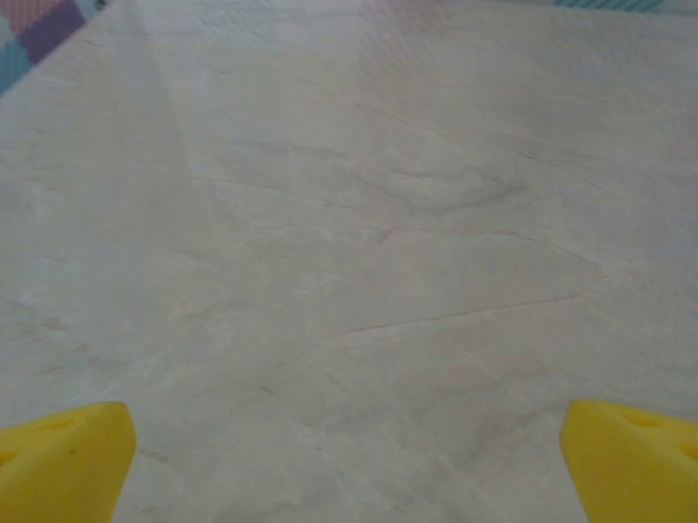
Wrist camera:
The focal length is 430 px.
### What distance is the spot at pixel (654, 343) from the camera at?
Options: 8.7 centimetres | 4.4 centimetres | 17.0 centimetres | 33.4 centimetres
17.0 centimetres

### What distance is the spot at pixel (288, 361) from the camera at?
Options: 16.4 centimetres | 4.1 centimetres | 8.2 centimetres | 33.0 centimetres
16.4 centimetres

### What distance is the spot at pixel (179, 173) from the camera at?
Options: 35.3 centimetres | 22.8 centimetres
22.8 centimetres

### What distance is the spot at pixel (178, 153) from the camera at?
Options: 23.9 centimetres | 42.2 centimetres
23.9 centimetres

